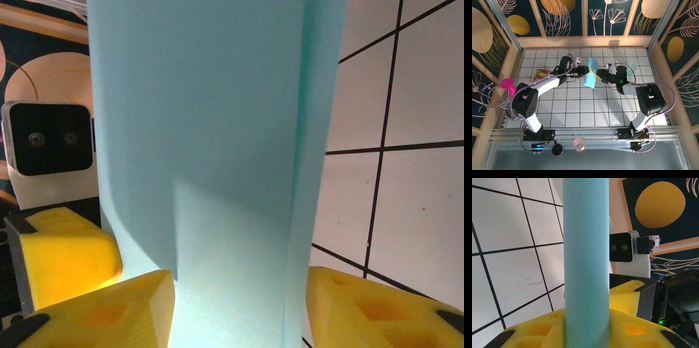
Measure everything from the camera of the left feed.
Estimate how far the paper located at <210, 145> sits to the left or right of the gripper tips.
left: 0.8cm
What's the approach distance from the fingertips to the paper located at <210, 145>?
1.2cm
As viewed from the wrist camera, by how much is the paper located at <210, 145> above or below the gripper's line?
up: 4.3cm
